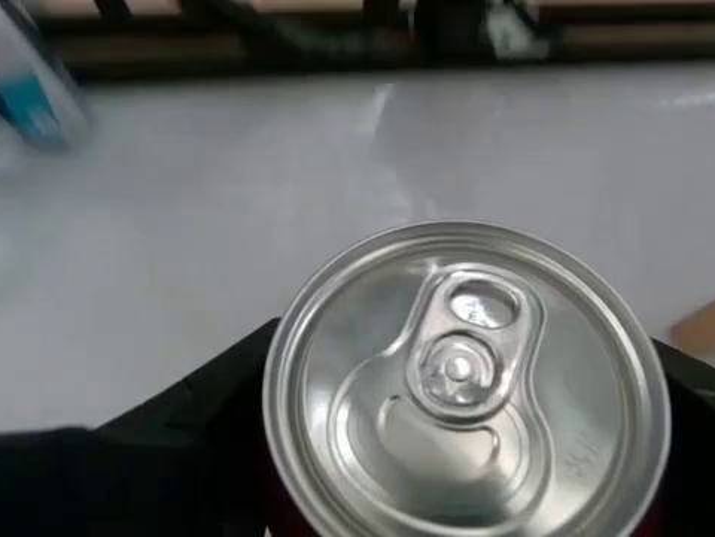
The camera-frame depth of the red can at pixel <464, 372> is 7.2cm.
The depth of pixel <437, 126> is 39.6cm.
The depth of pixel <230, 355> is 8.7cm.
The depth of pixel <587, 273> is 7.8cm.
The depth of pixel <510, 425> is 6.8cm.
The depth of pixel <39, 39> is 32.1cm.
